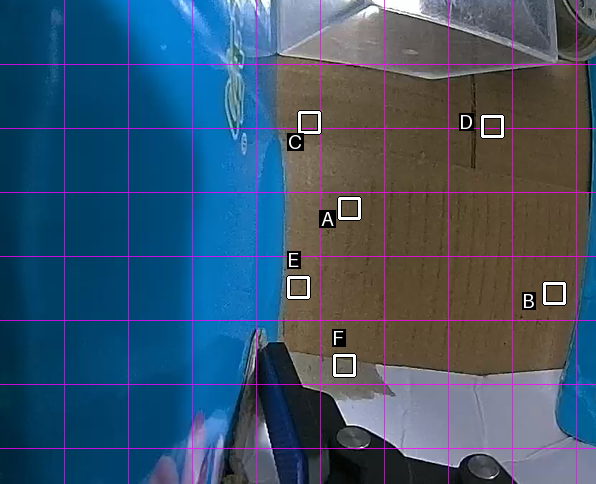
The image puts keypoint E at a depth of 274 millimeters.
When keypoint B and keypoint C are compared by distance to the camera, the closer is keypoint C.
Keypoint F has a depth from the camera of 283 millimeters.
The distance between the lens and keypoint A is 279 millimeters.
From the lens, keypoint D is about 303 millimeters away.
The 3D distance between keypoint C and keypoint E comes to 102 millimeters.
